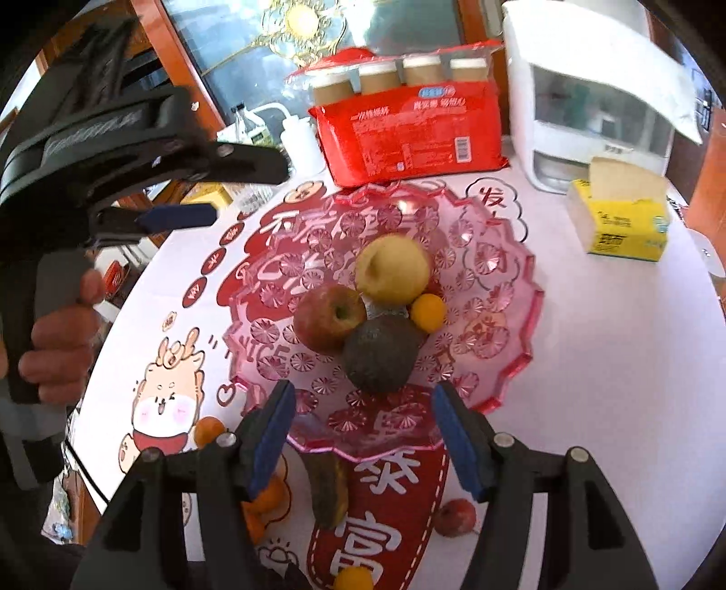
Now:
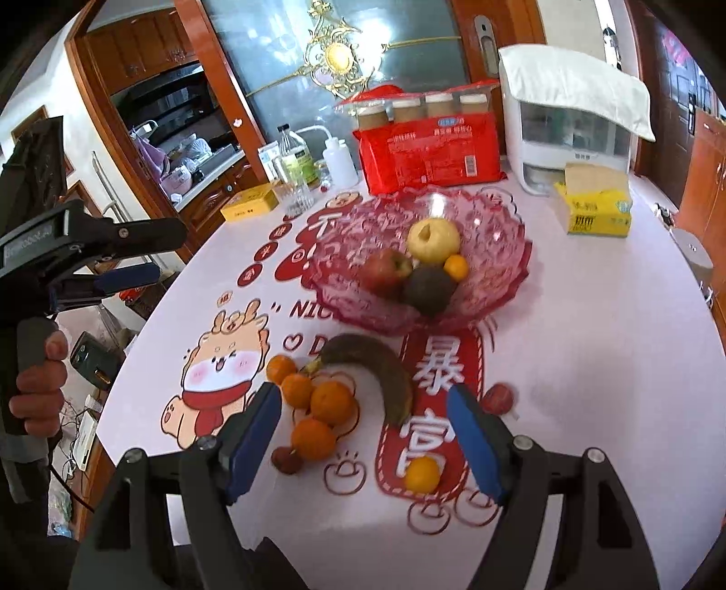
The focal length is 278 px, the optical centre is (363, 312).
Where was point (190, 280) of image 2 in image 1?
[144, 292]
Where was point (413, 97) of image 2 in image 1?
[387, 61]
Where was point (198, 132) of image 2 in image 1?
hidden
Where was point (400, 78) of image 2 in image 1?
[380, 43]
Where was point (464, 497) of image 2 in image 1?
out of view
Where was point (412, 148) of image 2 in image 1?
[384, 127]
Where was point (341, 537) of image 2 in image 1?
out of view
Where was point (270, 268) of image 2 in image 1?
[213, 286]
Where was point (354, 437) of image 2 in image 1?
[286, 524]
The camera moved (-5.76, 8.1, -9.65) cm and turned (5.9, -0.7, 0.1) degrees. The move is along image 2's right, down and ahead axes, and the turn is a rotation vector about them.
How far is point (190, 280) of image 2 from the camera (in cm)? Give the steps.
In image 1: (144, 292)
Lens distortion: too large to triangulate
Depth by eye ≈ 58.1 cm
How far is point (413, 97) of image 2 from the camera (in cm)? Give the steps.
In image 1: (387, 61)
Lens distortion: too large to triangulate
Depth by eye ≈ 39.6 cm
